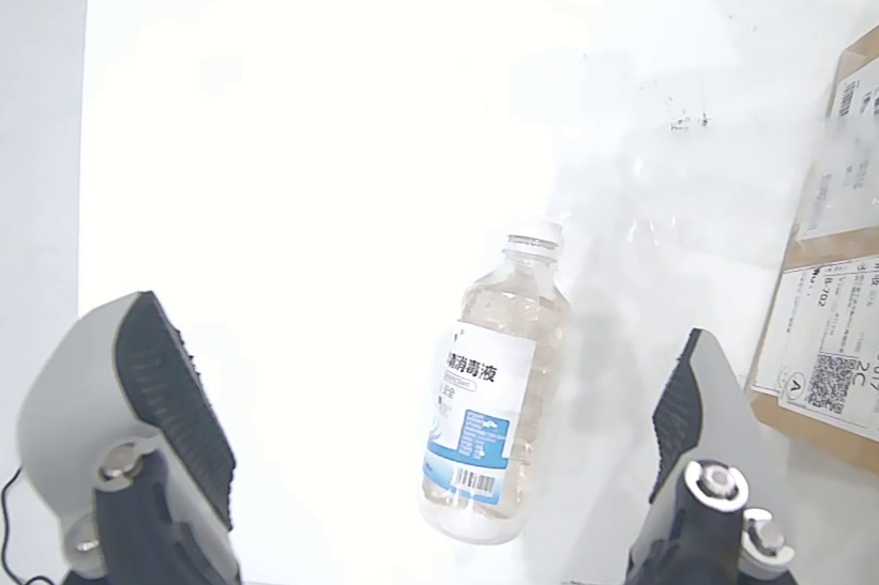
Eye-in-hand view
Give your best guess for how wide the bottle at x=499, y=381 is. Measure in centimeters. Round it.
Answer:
My estimate is 6 centimeters.
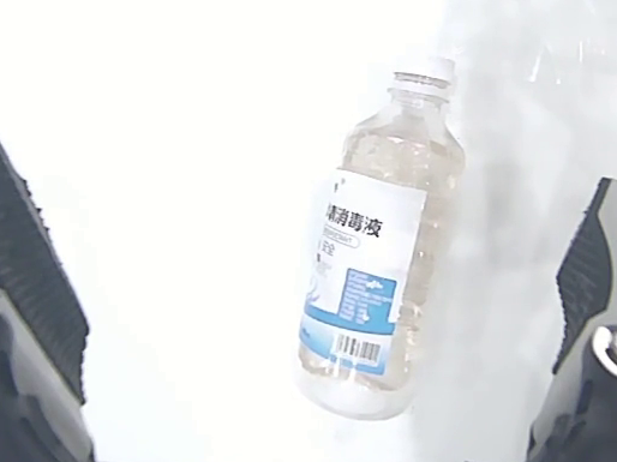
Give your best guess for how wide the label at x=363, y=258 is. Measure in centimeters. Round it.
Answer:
My estimate is 4 centimeters.
